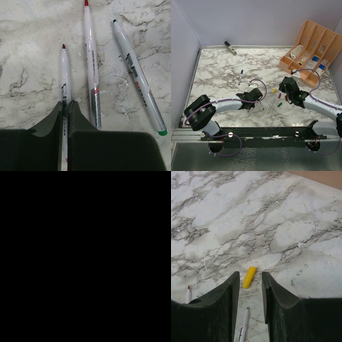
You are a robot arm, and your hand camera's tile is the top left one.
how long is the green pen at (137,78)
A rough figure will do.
It's about 13 centimetres long.
